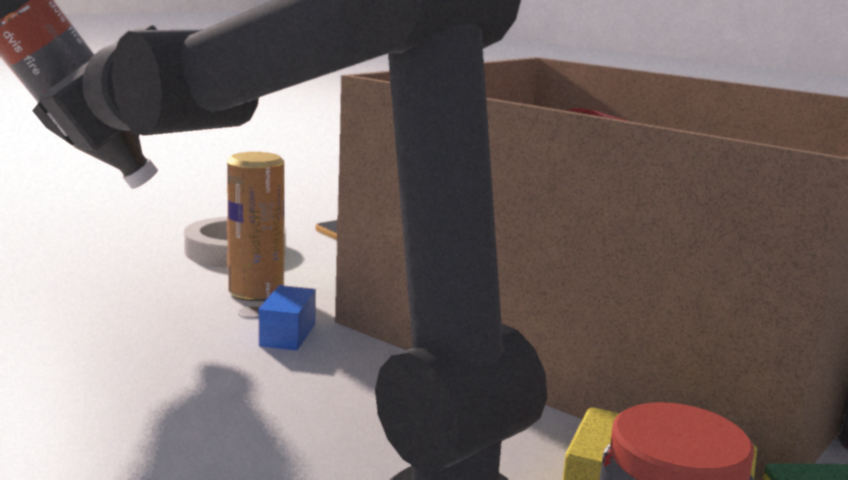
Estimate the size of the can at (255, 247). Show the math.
Actual span: about 13.9 cm
Edge pixels: (255, 151), (255, 301)
Span in pixels = 301 - 151 = 150 px
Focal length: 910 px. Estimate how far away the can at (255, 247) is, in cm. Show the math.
Distance = focal length * actual span / span in pixels = 910 * 13.9 / 150 = 84.3 cm
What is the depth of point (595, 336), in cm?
64.1
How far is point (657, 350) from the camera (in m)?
0.612
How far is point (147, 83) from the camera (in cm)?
52.9
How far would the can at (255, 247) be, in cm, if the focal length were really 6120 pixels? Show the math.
Distance = focal length * actual span / span in pixels = 6120 * 13.9 / 150 = 567.1 cm
